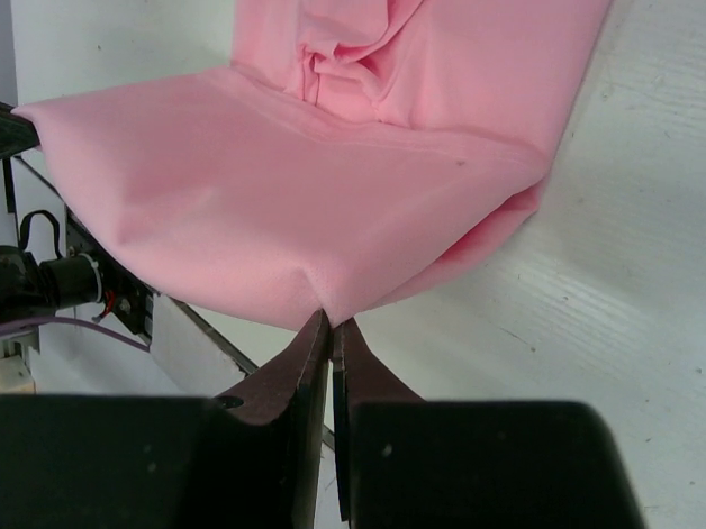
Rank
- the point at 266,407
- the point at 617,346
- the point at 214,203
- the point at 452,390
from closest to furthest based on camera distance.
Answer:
the point at 266,407 < the point at 214,203 < the point at 617,346 < the point at 452,390

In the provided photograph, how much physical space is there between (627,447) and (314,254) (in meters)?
0.196

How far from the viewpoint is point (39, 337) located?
0.824 metres

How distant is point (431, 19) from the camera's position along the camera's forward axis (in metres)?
0.237

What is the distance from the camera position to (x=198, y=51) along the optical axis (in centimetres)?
37.0

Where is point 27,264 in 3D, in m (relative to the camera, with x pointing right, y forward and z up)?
(-0.364, 0.486, 0.000)

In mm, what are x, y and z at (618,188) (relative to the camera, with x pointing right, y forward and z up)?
(123, 203, 35)

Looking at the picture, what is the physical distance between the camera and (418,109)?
0.250 m

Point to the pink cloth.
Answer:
(284, 198)

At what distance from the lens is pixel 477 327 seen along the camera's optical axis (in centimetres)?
26.0

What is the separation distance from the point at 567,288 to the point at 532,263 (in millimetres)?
21

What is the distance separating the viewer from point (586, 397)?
0.229 meters

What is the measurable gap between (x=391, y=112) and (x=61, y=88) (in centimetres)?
50.4

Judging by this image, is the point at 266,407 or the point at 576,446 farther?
the point at 266,407

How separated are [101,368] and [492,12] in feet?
2.269

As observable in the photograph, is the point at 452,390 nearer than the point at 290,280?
No

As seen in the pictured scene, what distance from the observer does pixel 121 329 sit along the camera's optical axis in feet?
1.896

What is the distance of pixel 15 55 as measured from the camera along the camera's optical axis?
64.1cm
